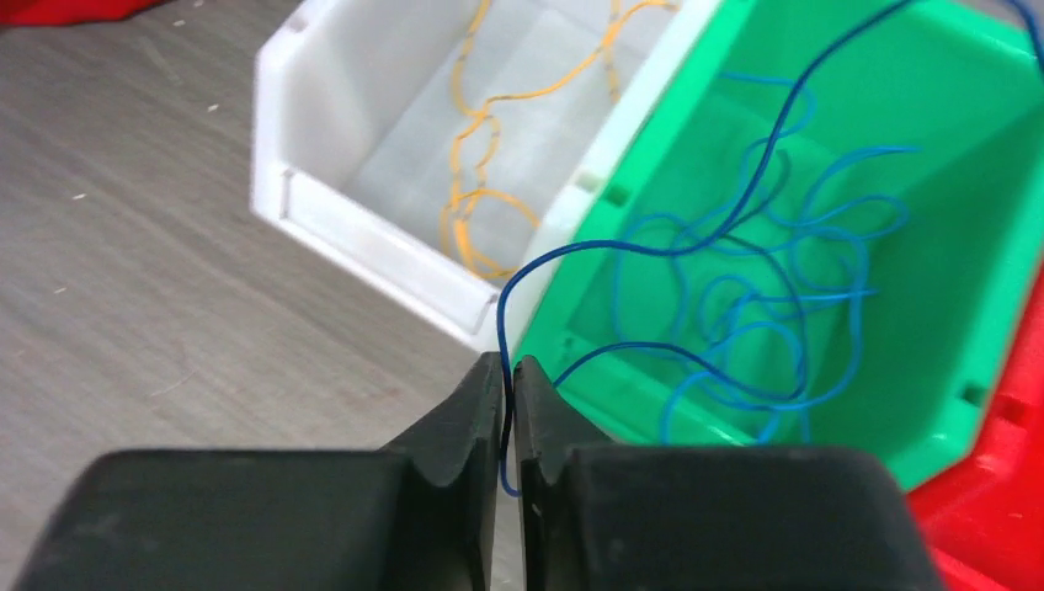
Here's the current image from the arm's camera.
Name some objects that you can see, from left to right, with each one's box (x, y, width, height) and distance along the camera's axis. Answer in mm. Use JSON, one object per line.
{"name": "white plastic bin", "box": [251, 0, 470, 350], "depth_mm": 224}
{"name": "orange string", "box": [440, 0, 237, 278], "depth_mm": 242}
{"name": "green plastic bin", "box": [513, 0, 531, 489], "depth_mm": 188}
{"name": "light blue string", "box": [705, 227, 164, 184], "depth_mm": 220}
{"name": "red object", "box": [909, 272, 135, 319], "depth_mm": 209}

